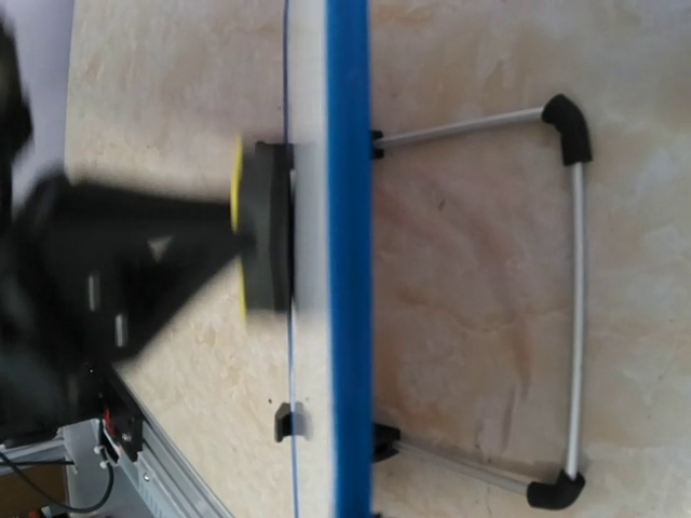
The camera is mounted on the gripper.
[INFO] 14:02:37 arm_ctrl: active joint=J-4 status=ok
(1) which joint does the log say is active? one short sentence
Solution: The log lists J-4 as the active joint.
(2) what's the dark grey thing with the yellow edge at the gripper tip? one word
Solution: Eraser
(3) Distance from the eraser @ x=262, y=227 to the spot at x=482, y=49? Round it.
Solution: The Euclidean distance from the spot at x=482, y=49 to the eraser @ x=262, y=227 measures 11cm.
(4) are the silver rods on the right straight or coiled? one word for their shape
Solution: Straight
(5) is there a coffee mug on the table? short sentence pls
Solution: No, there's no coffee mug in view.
